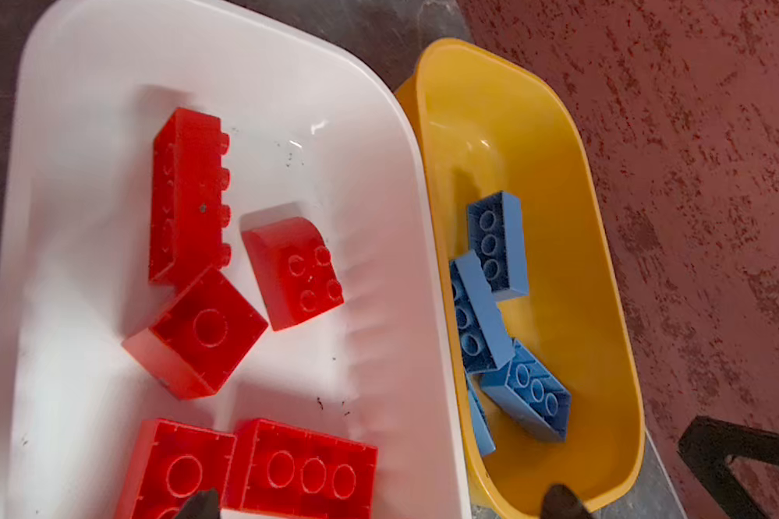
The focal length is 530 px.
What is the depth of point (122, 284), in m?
0.213
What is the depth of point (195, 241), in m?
0.205
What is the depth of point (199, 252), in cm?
20.5
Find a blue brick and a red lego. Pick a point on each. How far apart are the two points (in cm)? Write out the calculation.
Blue brick: at (497, 235), depth ≈ 34.9 cm
Red lego: at (288, 255), depth ≈ 24.4 cm
Difference across the image ≈ 12.0 cm
Depth difference = 34.9 - 24.4 = 10.5 cm
Total distance = √(difference across the image² + depth difference²) = √(12.0² + 10.5²) = 15.9 cm
